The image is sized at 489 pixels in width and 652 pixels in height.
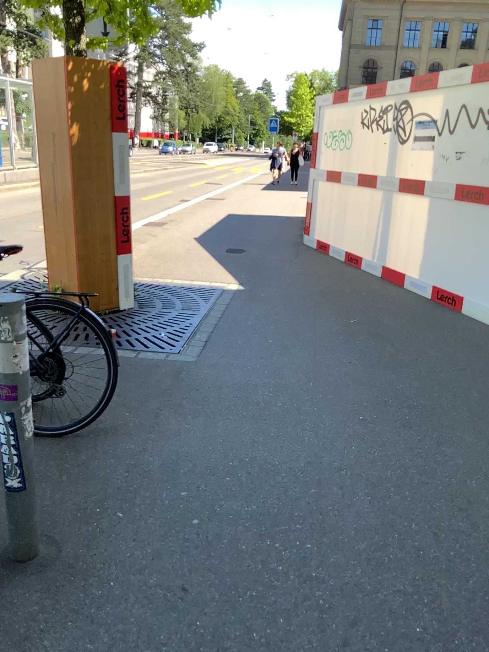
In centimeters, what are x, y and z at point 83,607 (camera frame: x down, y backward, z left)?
(90, -181, 51)

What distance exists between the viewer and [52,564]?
78.2 inches

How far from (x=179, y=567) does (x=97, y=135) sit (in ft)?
11.5

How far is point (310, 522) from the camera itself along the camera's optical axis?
225 cm

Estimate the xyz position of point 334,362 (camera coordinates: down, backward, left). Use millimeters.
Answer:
(251, -3926, -623)

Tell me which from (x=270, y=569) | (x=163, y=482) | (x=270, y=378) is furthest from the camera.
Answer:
(x=270, y=378)

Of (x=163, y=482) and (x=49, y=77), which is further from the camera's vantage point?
(x=49, y=77)

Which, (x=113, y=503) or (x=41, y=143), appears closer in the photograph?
(x=113, y=503)

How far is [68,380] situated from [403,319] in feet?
9.63

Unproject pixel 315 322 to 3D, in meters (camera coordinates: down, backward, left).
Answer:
(-0.03, -4.76, -0.60)

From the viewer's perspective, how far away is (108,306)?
4.97 metres

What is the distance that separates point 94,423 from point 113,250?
2.34m

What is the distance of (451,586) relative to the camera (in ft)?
6.36

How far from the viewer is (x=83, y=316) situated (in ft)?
9.43

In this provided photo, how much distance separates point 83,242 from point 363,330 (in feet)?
7.95

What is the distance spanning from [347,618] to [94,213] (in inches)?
146

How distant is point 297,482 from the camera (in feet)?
8.27

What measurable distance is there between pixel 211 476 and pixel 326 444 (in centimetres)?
64

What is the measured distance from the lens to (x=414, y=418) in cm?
312

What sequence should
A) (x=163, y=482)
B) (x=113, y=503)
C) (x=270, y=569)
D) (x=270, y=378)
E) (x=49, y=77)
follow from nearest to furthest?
(x=270, y=569) < (x=113, y=503) < (x=163, y=482) < (x=270, y=378) < (x=49, y=77)

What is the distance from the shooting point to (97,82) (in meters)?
4.34

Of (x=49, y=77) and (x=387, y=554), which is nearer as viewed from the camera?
(x=387, y=554)

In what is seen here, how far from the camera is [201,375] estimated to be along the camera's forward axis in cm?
365
